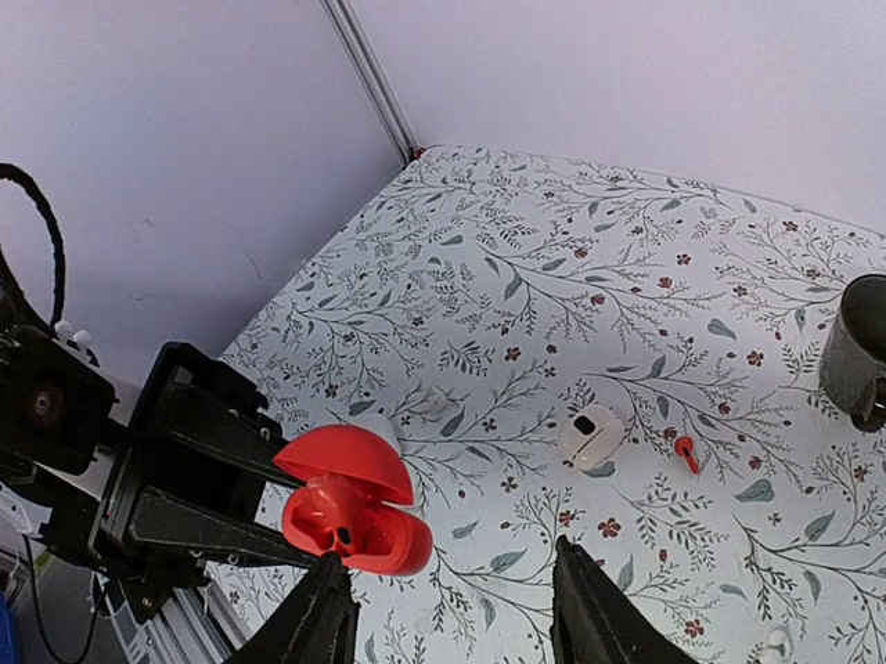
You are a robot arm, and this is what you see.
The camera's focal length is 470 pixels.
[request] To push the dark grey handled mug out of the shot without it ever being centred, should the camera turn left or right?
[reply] Left
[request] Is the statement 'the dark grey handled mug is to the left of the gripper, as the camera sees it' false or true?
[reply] False
